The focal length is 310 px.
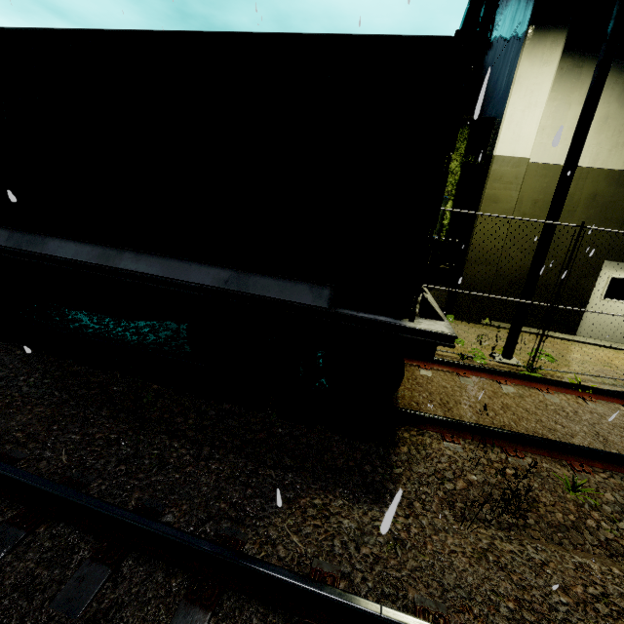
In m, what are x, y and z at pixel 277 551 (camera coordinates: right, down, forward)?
(-0.26, 1.77, 2.30)

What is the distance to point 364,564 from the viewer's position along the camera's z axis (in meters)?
2.31

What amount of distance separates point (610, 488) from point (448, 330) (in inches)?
99.4

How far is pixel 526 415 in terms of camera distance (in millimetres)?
4684

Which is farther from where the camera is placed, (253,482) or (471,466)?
(471,466)

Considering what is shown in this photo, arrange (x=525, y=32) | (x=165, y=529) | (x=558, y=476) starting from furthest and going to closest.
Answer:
(x=525, y=32)
(x=558, y=476)
(x=165, y=529)

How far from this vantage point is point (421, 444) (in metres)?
3.72

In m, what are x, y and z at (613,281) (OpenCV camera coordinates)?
(9.38, -0.95, 9.70)

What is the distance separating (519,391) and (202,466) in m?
5.26

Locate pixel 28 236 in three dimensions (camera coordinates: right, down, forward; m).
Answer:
(-3.93, -1.05, 4.33)

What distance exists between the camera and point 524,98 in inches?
340

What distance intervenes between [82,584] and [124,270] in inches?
124

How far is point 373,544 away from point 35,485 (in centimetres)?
263

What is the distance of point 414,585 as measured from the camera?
7.25ft

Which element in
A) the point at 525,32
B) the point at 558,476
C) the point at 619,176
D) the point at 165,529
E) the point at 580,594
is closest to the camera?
the point at 165,529

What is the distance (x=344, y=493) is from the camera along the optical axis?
302 centimetres

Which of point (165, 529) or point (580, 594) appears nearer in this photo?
point (165, 529)

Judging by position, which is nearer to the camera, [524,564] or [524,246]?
[524,564]

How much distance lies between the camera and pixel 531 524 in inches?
116

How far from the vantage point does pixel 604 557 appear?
9.02 ft

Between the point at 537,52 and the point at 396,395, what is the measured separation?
10.1 meters

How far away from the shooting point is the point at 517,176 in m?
9.12

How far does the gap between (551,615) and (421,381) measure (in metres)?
3.28
